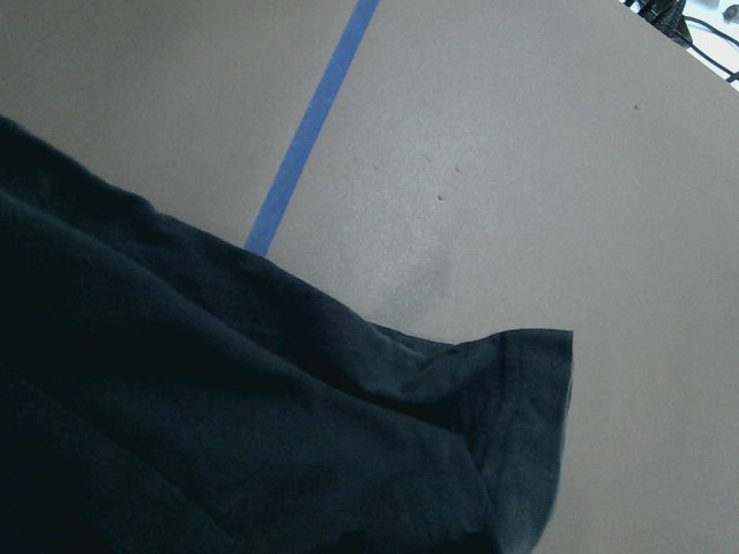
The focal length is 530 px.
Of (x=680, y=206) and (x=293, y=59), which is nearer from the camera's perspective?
(x=293, y=59)

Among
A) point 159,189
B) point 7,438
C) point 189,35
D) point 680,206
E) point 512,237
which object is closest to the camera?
point 7,438

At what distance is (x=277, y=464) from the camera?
20.1 cm

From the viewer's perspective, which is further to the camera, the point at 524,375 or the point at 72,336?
the point at 524,375

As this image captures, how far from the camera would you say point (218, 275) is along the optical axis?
0.713 feet

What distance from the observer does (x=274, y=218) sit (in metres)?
0.24

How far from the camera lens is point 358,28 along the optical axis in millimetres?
279

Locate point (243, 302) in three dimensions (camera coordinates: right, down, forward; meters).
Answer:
(-0.052, 0.011, 0.219)

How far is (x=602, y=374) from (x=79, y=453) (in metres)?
0.25

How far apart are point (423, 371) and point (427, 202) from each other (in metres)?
0.09

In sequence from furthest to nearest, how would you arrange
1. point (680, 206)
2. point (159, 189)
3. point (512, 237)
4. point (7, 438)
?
1. point (680, 206)
2. point (512, 237)
3. point (159, 189)
4. point (7, 438)

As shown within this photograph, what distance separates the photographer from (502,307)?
0.895 ft

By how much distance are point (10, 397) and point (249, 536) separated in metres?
0.10

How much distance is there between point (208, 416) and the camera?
0.20 metres

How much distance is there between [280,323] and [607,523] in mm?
193

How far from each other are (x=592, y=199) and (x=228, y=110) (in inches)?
8.38

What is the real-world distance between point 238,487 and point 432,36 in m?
0.25

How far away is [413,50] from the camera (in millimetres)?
290

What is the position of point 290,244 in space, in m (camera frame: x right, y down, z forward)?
(-0.036, -0.014, 0.236)

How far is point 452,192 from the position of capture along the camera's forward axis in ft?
0.91

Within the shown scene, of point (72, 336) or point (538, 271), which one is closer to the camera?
point (72, 336)

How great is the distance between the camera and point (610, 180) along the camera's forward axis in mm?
327

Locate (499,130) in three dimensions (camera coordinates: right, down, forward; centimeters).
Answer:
(7.2, -8.1, 30.1)
